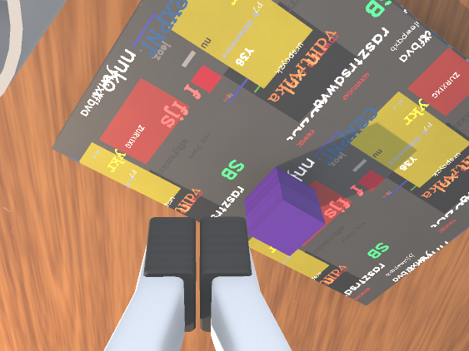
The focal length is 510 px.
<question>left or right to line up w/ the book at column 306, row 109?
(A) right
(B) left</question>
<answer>A</answer>
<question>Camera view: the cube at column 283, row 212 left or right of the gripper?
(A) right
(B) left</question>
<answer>A</answer>
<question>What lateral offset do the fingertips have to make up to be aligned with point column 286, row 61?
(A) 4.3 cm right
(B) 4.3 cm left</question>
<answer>A</answer>
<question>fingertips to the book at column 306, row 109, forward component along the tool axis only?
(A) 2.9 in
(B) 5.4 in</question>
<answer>B</answer>
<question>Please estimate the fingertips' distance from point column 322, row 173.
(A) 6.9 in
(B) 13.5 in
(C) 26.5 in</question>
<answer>A</answer>
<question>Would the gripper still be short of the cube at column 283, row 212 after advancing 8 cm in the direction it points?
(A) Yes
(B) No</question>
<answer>A</answer>
